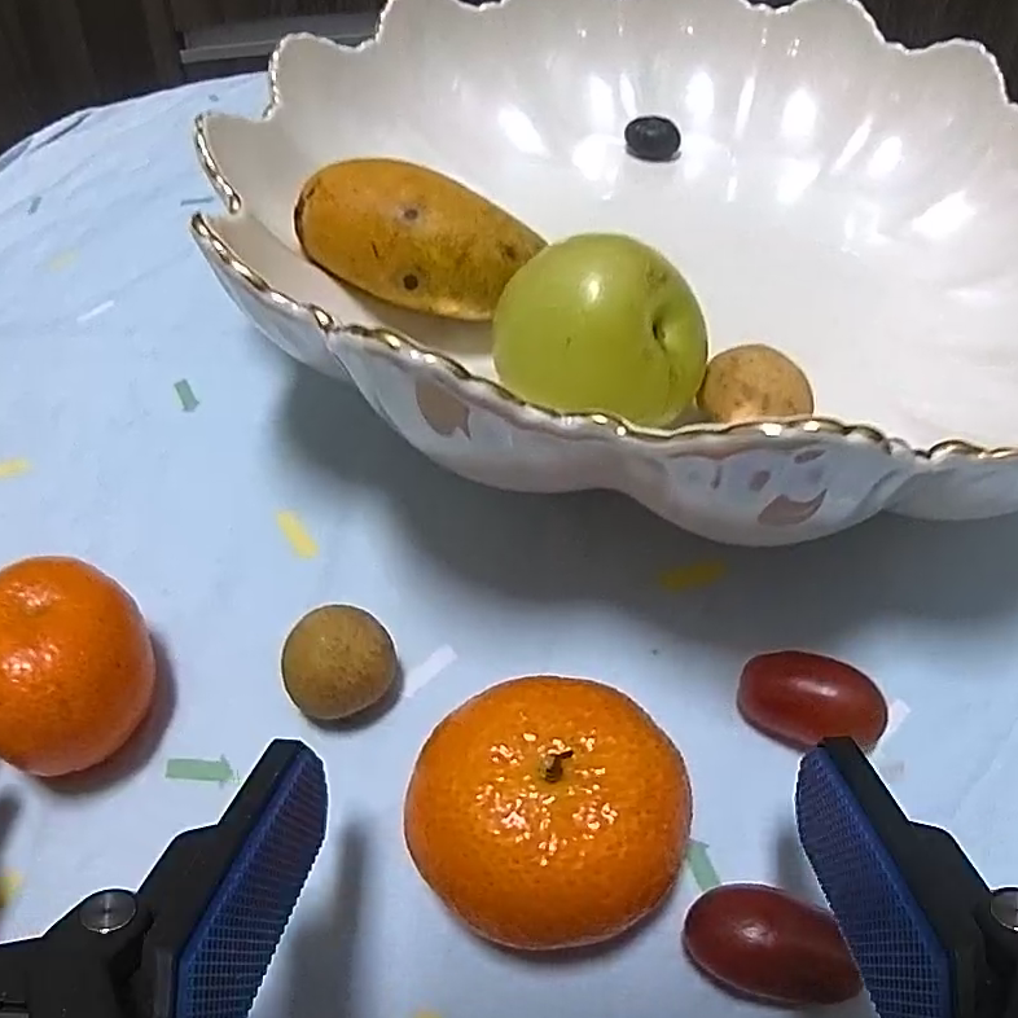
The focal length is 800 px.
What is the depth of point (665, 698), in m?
0.159
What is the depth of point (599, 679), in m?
0.162
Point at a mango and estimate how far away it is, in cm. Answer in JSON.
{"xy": [407, 241], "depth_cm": 18.2}
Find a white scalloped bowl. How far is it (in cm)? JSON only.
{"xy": [1003, 474], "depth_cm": 12.5}
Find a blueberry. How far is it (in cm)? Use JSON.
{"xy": [653, 134], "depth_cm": 27.3}
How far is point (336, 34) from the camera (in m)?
0.584
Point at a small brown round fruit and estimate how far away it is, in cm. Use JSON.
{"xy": [338, 662], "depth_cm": 14.5}
